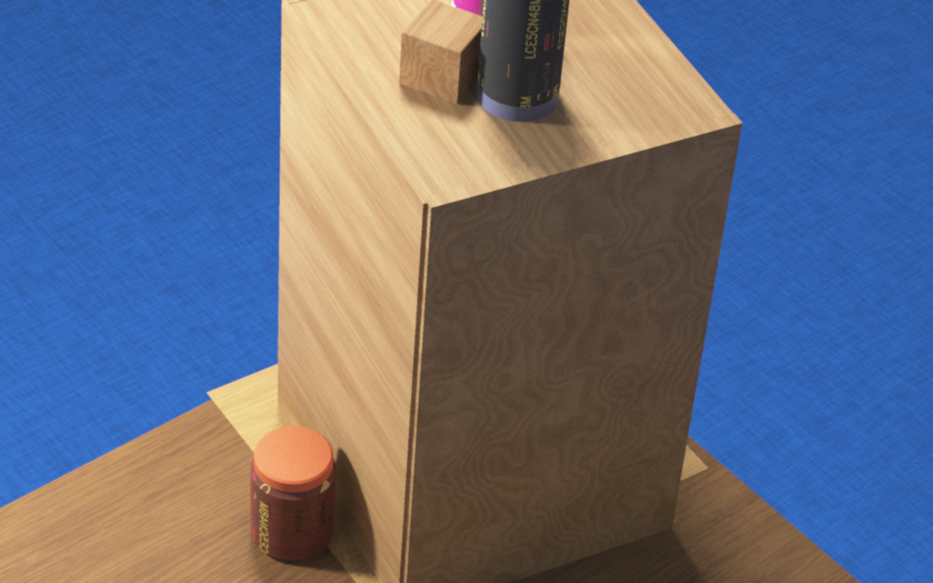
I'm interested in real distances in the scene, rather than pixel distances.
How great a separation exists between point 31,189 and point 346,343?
1889mm

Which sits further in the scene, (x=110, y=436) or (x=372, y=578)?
(x=110, y=436)

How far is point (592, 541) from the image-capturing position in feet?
7.594

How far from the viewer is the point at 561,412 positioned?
7.102 ft

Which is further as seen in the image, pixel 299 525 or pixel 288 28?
pixel 299 525

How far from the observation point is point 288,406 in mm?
2407

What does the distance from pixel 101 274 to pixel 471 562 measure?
1708mm

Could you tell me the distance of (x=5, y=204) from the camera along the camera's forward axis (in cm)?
394.3

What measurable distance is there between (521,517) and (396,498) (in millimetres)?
129

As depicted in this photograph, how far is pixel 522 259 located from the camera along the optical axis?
201.0cm

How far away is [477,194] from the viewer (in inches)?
76.26

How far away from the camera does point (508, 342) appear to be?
81.50 inches

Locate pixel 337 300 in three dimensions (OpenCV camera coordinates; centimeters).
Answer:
(-11.3, 0.8, 218.2)

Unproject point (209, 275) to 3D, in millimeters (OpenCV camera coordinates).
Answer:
(-397, -24, 3850)

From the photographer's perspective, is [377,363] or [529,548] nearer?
[377,363]

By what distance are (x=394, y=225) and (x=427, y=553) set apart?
1.173 ft

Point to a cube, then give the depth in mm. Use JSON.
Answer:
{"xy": [441, 51], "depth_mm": 1990}

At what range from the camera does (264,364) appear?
371.6cm
